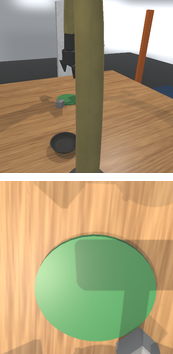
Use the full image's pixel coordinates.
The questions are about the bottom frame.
<question>Is the coaster at (x=95, y=287) in excess of 500 mm from the lens? Answer yes or no.</question>
<answer>no</answer>
<question>For this image, determine the depth of the point at (x=70, y=293).</question>
<answer>245 mm</answer>
<question>camera to the point at (x=81, y=309) distance pls</question>
<answer>251 mm</answer>
<question>Is the separation between the point at (x=96, y=341) and the camera under 540 mm? Answer yes or no.</question>
<answer>yes</answer>
<question>Find the distance between the point at (x=14, y=262) and the camera.</question>
<answer>239 mm</answer>
